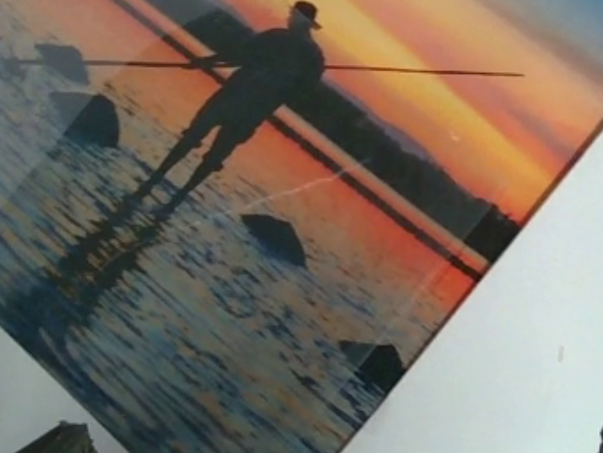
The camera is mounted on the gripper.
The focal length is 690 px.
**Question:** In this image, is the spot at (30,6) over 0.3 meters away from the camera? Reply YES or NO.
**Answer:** NO

